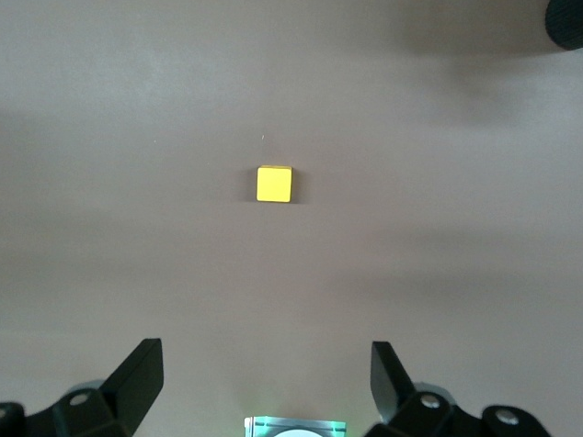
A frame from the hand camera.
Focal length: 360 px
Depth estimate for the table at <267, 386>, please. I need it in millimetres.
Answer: 666 mm
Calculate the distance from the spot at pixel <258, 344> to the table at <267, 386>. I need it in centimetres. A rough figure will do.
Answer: 9 cm
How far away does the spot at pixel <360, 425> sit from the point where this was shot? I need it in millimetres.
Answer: 679 mm
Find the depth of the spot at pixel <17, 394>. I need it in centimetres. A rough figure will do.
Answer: 69 cm
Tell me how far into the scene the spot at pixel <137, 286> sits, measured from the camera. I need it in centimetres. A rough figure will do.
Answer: 63 cm
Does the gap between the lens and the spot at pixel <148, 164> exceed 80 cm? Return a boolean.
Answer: false
